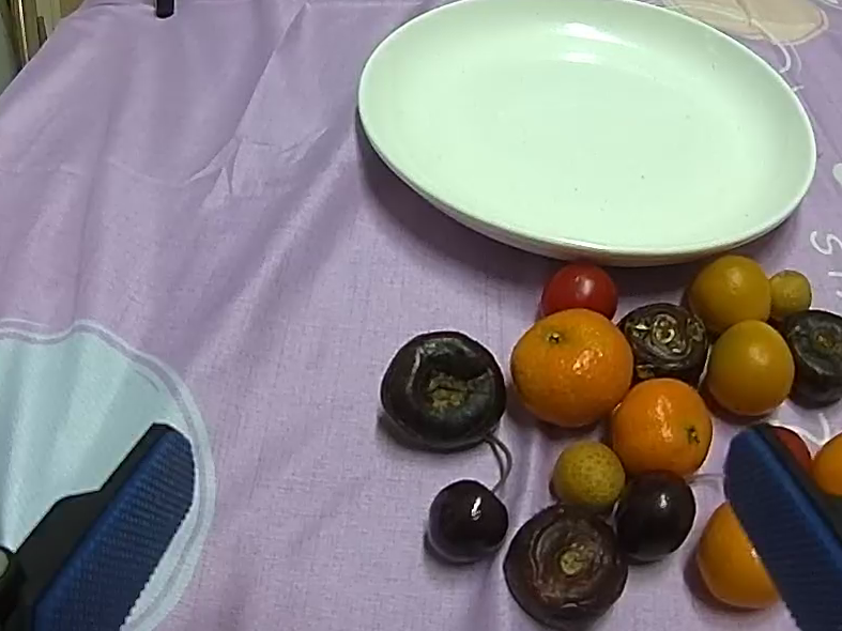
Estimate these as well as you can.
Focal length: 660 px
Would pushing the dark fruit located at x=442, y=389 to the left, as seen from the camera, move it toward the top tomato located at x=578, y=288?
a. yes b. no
b.
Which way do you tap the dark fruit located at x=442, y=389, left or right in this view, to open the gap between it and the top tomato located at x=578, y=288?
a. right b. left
b.
